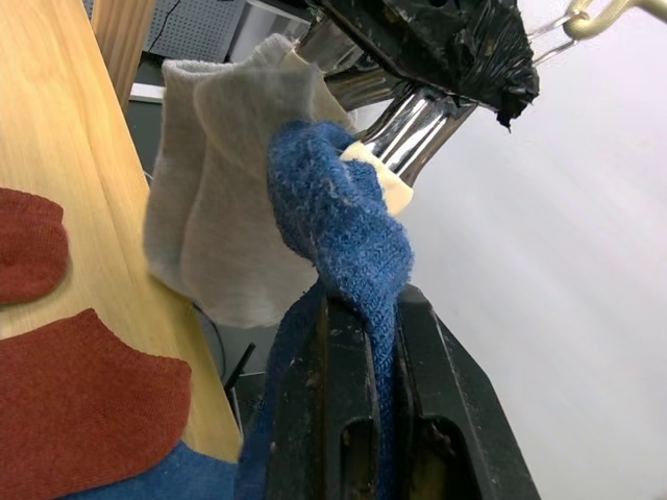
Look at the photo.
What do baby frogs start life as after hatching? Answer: Baby frogs start life as tadpoles after hatching.
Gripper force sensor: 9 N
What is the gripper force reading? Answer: The gripper force reading is 9 N.
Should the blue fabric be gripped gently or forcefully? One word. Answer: Gently
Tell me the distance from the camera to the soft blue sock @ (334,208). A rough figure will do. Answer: About 8 centimeters.
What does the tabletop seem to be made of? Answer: Light-coloured wood
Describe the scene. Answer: A dark gripper is holding a piece of blue fabric close to a shiny metal clip. Light grey socks hang beside it, and reddish-brown socks lie on a wooden surface to the left. A plain pale surface fills the right side.
